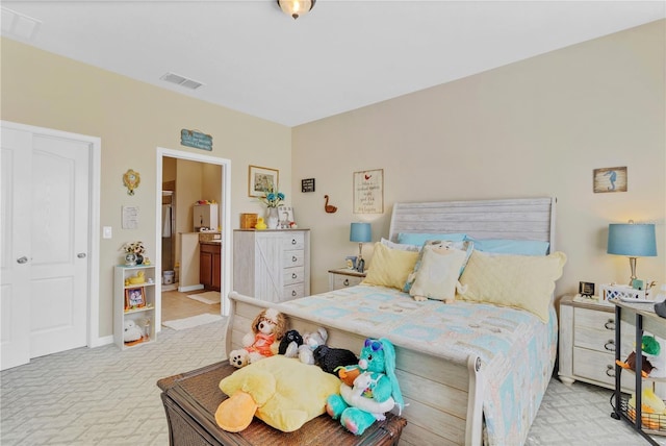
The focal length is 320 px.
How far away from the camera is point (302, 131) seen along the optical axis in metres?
5.06

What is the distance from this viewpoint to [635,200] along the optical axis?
255cm

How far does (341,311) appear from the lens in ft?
7.22

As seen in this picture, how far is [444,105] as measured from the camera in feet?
11.6

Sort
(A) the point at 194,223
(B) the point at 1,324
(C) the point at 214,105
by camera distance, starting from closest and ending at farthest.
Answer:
(B) the point at 1,324, (C) the point at 214,105, (A) the point at 194,223

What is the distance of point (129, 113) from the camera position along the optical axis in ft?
11.6

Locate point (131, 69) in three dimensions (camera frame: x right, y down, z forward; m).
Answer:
(-2.06, -1.57, 3.31)

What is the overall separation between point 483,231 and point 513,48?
1.66 m

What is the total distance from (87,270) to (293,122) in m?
3.27

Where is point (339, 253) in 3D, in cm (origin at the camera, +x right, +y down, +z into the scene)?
(10, 43, 454)

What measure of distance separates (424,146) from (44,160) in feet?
12.6

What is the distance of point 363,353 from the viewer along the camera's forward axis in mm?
1407

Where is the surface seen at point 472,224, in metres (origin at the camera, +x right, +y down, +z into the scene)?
(1.39, 0.02, 3.21)

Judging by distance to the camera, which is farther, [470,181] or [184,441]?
[470,181]

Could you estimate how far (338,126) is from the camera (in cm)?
456

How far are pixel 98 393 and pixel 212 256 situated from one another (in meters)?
3.74

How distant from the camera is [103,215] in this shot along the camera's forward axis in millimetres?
3340

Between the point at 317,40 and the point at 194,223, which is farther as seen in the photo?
the point at 194,223

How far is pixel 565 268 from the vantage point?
112 inches

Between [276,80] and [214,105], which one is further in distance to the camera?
[214,105]

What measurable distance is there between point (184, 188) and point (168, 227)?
102 centimetres

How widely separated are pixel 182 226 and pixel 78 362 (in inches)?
155

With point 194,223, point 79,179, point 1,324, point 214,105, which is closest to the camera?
point 1,324
